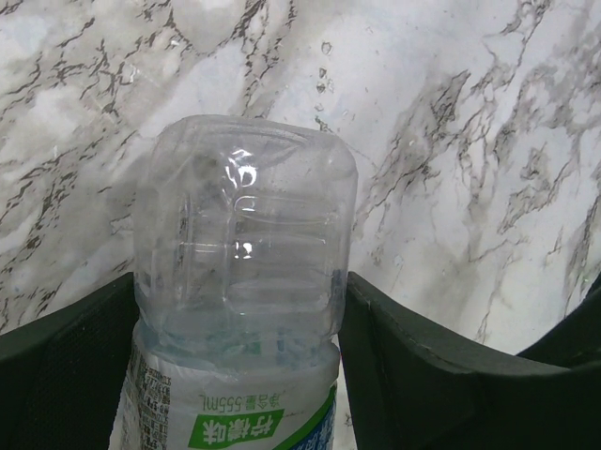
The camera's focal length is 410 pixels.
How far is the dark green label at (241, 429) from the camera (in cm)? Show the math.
Actual size ≈ 2.2 cm
Edges: (192, 432), (276, 427)
Size in the image = √((276 - 192)² + (432 - 427)²) = 84 px
Distance = focal length · actual size / size in the image = 410 · 2.2 / 84 = 10.7 cm
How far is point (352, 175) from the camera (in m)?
0.199
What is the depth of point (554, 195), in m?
0.281
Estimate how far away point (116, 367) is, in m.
0.121
